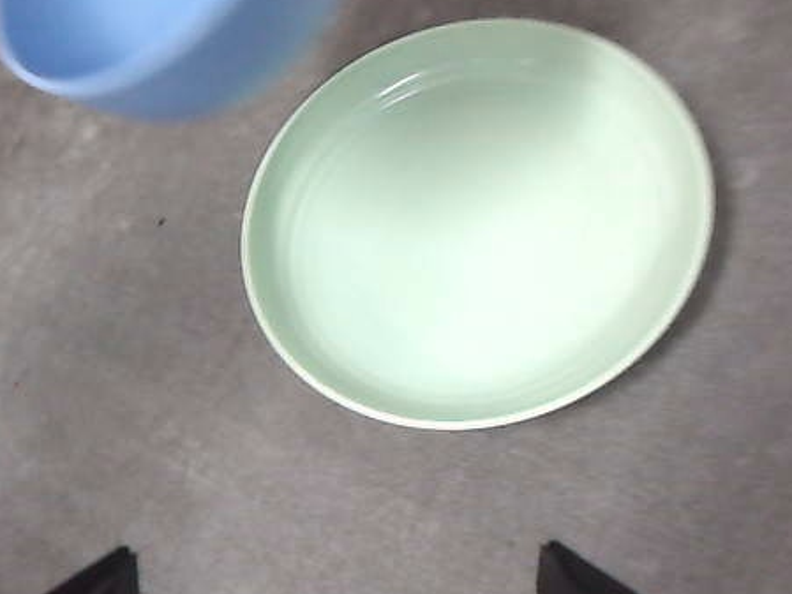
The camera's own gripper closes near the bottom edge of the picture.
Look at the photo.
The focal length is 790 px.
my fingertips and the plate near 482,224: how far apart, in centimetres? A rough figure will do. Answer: 27 centimetres.
